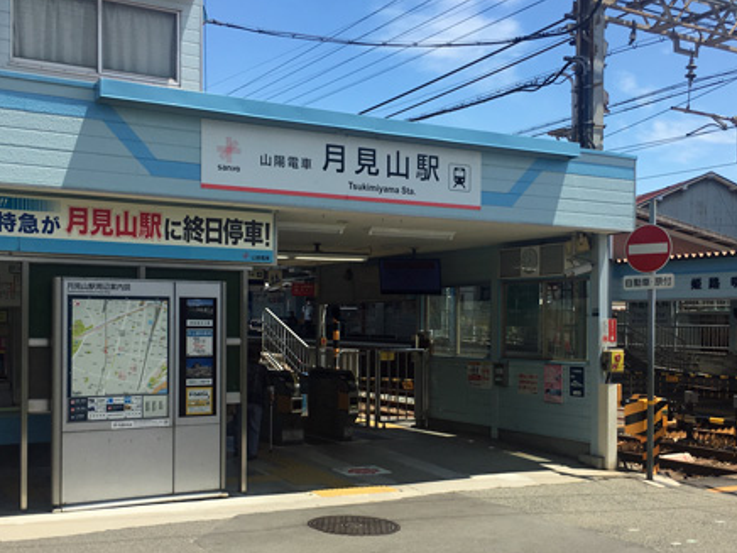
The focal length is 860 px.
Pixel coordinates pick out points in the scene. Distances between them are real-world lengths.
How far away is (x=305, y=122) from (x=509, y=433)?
22.0 ft

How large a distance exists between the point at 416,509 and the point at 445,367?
636 centimetres

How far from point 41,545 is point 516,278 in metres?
8.47

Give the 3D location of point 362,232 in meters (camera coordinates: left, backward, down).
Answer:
(0.08, -12.35, -0.62)

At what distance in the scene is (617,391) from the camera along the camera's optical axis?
1196cm

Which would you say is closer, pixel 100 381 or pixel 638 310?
pixel 100 381

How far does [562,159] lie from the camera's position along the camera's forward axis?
11505mm

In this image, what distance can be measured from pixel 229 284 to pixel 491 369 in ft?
18.6

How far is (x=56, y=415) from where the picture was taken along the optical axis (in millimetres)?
8619

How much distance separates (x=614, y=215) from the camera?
39.3 ft

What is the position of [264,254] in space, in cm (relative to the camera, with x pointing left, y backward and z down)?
(117, -971, -24)

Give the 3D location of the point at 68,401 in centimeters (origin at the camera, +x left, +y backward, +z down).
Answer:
(303, -869, 127)

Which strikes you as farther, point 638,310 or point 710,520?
point 638,310

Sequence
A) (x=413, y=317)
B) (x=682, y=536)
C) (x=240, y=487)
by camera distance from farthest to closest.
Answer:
(x=413, y=317) → (x=240, y=487) → (x=682, y=536)

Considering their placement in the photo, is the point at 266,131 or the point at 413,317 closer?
the point at 266,131

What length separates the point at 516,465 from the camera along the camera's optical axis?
39.0ft

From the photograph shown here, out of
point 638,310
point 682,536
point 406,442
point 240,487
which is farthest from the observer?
point 638,310

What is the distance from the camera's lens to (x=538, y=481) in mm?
10925

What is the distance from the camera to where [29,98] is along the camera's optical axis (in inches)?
328

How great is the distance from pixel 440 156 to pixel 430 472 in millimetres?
4134

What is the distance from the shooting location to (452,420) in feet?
49.6

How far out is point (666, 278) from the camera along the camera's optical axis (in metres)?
11.3

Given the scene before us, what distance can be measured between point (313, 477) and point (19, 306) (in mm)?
4468
